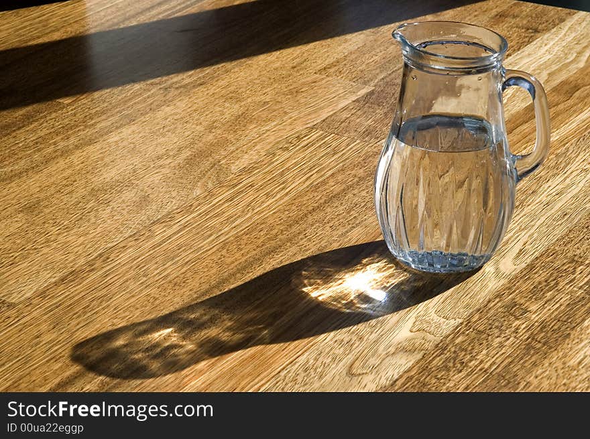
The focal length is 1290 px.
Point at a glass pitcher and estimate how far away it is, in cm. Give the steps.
Position in the image: (453, 148)
Edge pixels: (439, 271), (465, 25)
Size in pixels = sqrt((465 - 439)^2 + (271 - 25)^2) = 247 px
Physical size ≈ 19.8 cm
Distance from the camera = focal length * physical size / size in pixels = 1290 * 19.8 / 247 = 103.4 cm
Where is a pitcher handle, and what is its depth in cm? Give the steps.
Position in the image: (540, 118)
Edge pixels: (527, 73), (534, 169)
Size in pixels = sqrt((534 - 527)^2 + (169 - 73)^2) = 96 px
Physical size ≈ 7.9 cm
Distance from the camera = focal length * physical size / size in pixels = 1290 * 7.9 / 96 = 106.2 cm
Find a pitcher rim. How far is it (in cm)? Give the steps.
Position in the image: (441, 56)
Edge pixels: (391, 32), (507, 49)
Size in pixels = sqrt((507 - 391)^2 + (49 - 32)^2) = 117 px
Physical size ≈ 9.2 cm
Distance from the camera = focal length * physical size / size in pixels = 1290 * 9.2 / 117 = 101.4 cm
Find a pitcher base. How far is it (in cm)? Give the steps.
Position in the image: (441, 261)
Edge pixels: (393, 255), (487, 261)
Size in pixels = sqrt((487 - 393)^2 + (261 - 255)^2) = 94 px
Physical size ≈ 7.7 cm
Distance from the camera = focal length * physical size / size in pixels = 1290 * 7.7 / 94 = 105.7 cm
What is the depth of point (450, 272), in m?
1.073
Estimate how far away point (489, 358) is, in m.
0.980
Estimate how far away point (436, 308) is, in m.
1.034
